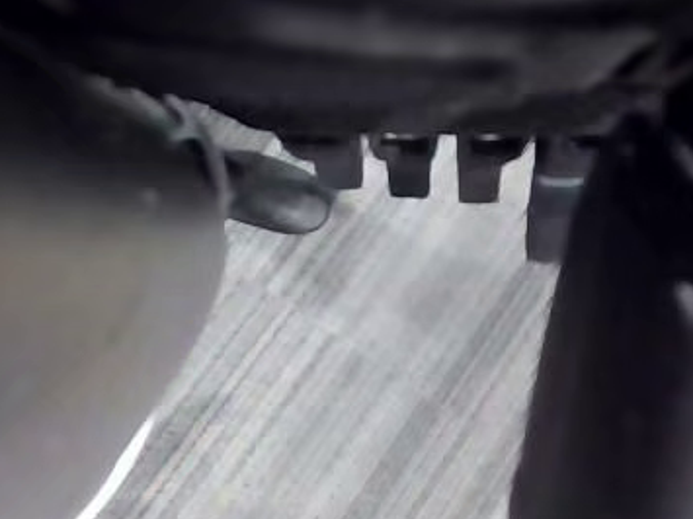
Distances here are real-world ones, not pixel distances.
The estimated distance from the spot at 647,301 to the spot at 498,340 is 623 mm.
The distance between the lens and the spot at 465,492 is 677 mm.
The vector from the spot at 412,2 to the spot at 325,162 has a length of 65 mm.
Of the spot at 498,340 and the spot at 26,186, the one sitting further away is the spot at 498,340.
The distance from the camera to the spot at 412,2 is 48 mm.
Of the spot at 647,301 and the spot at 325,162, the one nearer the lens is the spot at 647,301.
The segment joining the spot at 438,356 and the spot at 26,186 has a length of 599 mm.
